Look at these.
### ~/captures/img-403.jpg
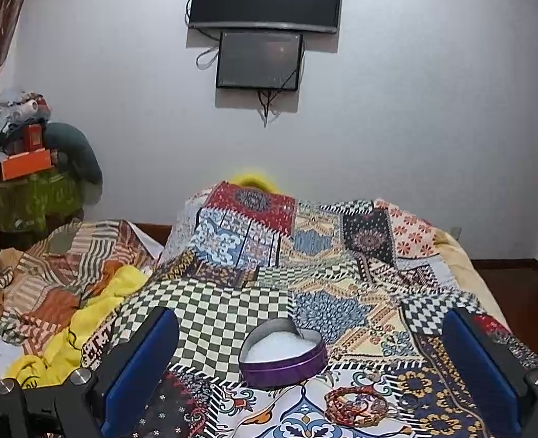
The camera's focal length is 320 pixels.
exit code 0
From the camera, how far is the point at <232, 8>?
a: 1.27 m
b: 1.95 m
a
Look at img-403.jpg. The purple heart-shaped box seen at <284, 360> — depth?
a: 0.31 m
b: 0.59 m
a
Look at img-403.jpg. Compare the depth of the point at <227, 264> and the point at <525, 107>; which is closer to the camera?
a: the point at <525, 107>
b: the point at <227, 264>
b
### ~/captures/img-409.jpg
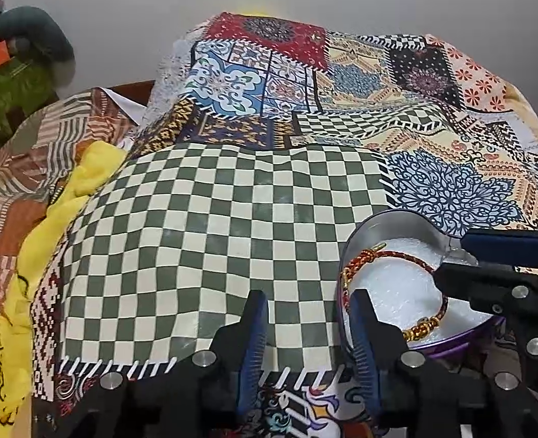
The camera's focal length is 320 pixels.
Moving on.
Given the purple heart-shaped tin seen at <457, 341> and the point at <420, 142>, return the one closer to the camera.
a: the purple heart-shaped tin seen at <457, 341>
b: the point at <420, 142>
a
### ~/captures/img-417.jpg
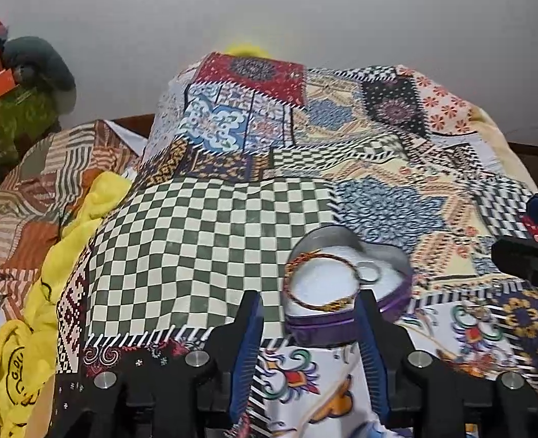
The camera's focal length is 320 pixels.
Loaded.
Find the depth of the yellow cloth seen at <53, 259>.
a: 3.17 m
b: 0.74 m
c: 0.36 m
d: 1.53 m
c
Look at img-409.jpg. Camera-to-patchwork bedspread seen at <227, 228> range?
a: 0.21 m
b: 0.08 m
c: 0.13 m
a
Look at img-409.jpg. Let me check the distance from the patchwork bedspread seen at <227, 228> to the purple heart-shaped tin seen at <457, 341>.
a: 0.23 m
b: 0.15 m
b
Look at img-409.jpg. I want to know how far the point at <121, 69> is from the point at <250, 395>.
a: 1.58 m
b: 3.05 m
a
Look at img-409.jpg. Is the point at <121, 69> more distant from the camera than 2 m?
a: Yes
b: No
b
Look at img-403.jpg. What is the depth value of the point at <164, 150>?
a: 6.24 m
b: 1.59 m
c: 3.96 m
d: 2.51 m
b
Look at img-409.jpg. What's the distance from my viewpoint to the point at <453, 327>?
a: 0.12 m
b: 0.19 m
a
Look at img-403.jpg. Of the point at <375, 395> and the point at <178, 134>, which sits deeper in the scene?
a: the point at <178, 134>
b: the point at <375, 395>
a
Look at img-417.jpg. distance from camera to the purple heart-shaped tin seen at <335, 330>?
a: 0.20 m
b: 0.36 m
a
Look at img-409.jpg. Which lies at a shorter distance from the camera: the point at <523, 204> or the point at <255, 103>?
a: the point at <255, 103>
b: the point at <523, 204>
b
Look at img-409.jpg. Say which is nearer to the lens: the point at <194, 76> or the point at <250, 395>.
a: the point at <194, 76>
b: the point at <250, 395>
b
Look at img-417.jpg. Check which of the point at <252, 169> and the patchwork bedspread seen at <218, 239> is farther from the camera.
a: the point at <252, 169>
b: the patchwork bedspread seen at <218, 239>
a
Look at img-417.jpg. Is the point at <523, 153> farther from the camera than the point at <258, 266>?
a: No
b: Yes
b
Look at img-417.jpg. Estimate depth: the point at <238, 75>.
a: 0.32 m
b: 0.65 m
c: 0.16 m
b
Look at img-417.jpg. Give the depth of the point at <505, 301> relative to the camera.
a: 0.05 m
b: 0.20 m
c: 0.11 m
b
